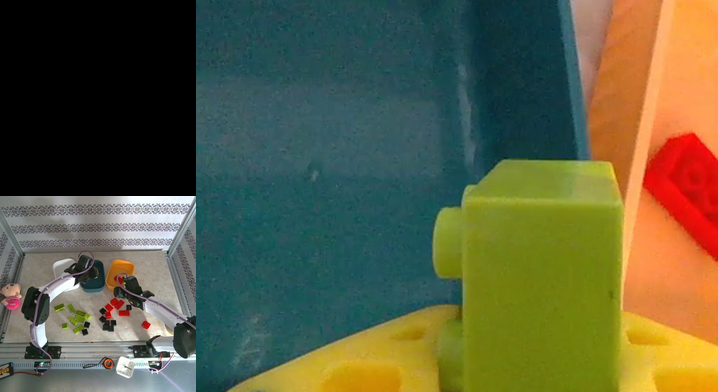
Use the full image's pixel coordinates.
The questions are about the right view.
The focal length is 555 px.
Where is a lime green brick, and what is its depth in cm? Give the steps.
Pixel: (540, 316)
Edge pixels: (461, 314), (620, 314)
Size in pixels = 620 - 461 = 159 px
Actual size ≈ 1.6 cm
Depth = focal length * actual size / size in pixels = 555 * 1.6 / 159 = 5.6 cm
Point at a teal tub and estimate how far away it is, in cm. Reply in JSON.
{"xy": [296, 76], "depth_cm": 21.3}
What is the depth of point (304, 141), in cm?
21.1
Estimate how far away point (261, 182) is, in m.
0.20
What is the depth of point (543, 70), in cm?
21.0
